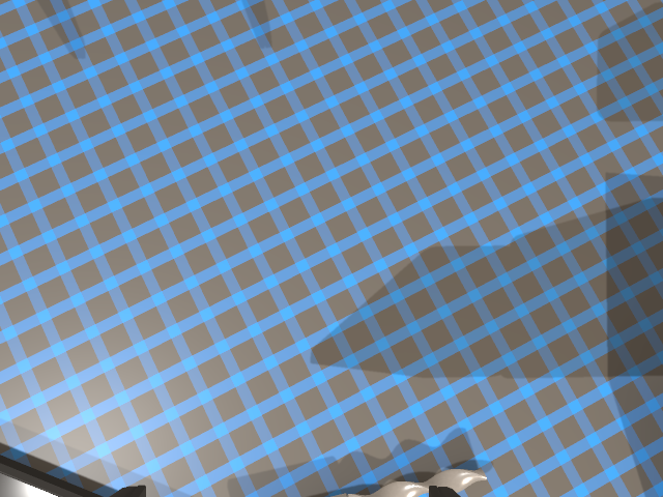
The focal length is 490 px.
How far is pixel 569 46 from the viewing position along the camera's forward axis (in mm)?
194

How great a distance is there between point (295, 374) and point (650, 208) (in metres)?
0.148

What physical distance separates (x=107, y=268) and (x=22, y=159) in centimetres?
5.3

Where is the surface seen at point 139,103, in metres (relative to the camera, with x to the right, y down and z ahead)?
(-0.073, -0.055, 0.185)

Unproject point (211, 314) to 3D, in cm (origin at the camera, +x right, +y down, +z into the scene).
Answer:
(-4.3, 2.4, 17.6)

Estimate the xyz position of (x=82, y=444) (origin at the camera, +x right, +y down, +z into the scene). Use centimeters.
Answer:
(-8.6, 6.8, 16.8)

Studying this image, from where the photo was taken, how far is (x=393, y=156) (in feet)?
0.609

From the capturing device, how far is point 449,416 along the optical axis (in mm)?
174

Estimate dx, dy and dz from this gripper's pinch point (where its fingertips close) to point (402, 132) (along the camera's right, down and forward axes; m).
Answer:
(0.037, -0.098, 0.082)

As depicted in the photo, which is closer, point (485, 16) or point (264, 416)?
point (264, 416)

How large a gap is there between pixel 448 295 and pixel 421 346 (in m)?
0.021

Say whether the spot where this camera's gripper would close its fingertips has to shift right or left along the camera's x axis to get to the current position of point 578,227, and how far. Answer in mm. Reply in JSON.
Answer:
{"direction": "right", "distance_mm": 103}

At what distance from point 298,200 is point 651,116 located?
0.142 m

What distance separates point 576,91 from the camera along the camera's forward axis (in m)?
0.192

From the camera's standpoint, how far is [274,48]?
0.190 metres

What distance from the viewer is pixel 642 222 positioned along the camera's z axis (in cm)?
18.6

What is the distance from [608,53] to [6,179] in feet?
0.777

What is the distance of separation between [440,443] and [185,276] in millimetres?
109

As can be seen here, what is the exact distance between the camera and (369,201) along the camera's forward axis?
0.183 m

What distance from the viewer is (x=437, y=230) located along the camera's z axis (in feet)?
0.599

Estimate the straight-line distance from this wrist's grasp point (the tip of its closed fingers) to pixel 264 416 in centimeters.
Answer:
6.8

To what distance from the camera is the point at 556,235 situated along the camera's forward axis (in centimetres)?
18.4
